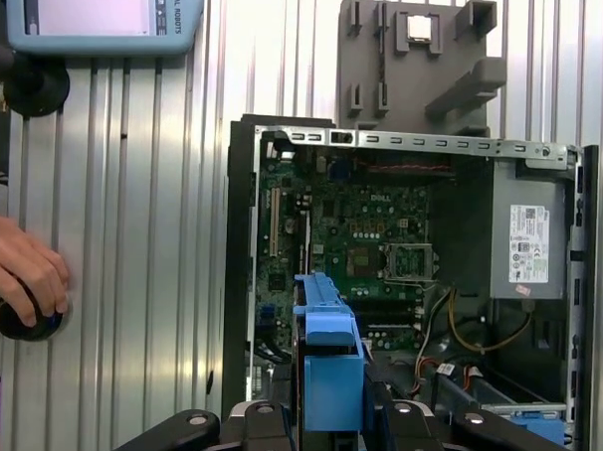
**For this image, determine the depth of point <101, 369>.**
Somewhere near 0.500 m.

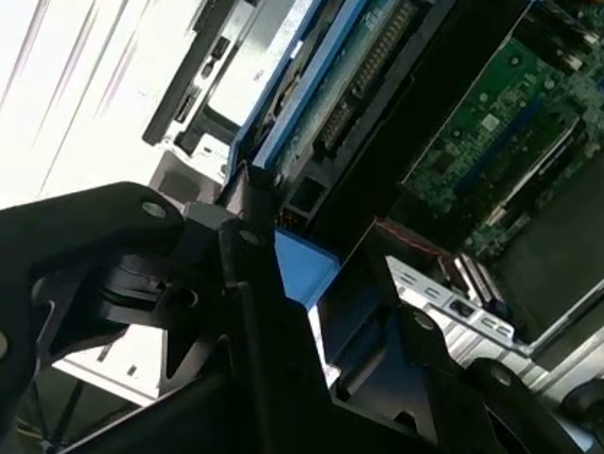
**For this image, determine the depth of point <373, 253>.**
Somewhere near 0.139 m.

